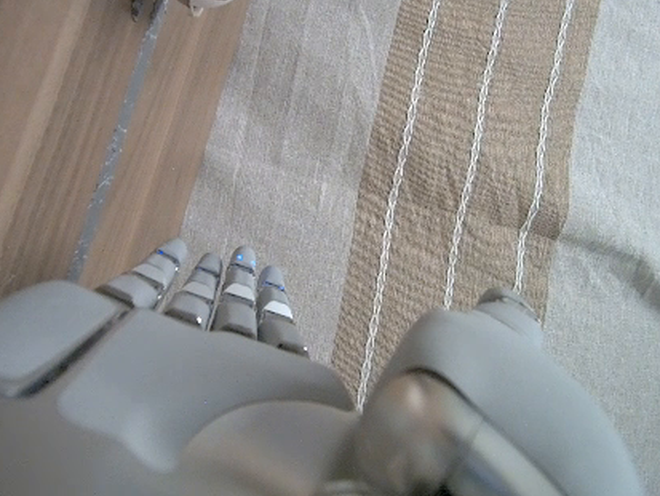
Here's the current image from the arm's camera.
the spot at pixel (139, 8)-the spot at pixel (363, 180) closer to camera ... the spot at pixel (139, 8)
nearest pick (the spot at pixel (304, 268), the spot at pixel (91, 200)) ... the spot at pixel (91, 200)
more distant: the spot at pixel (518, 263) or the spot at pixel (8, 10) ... the spot at pixel (518, 263)
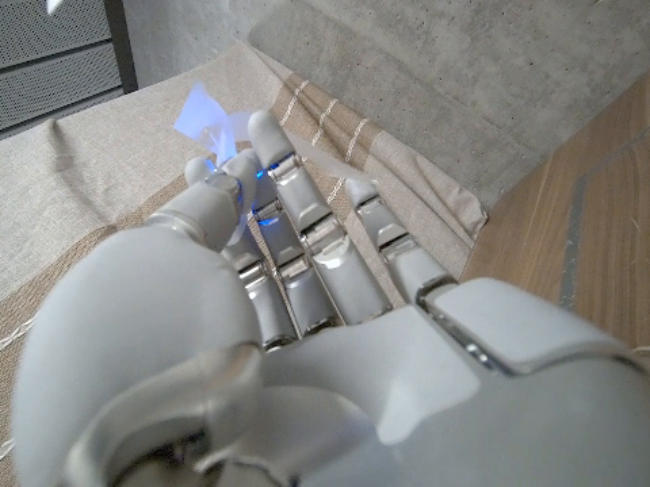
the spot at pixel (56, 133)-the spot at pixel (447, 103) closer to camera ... the spot at pixel (56, 133)
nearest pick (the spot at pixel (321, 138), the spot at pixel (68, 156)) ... the spot at pixel (68, 156)
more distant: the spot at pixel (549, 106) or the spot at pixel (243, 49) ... the spot at pixel (243, 49)
